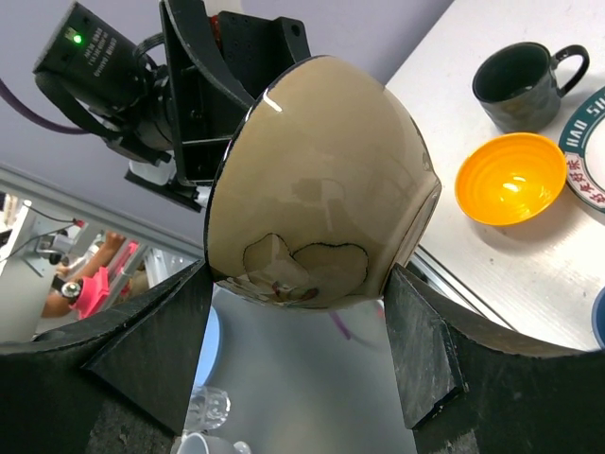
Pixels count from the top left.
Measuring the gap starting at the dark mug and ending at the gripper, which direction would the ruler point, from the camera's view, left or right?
left

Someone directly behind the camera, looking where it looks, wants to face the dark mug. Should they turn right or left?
right

